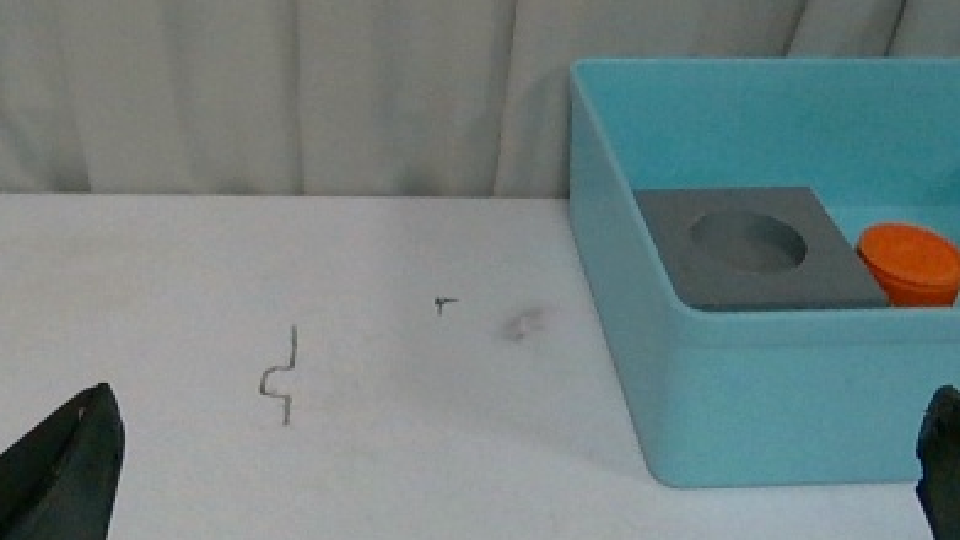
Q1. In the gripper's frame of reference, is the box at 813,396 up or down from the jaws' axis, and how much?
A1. 19.3 centimeters down

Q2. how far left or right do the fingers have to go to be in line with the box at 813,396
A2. 15.0 centimeters right

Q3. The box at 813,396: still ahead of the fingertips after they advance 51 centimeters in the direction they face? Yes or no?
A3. no

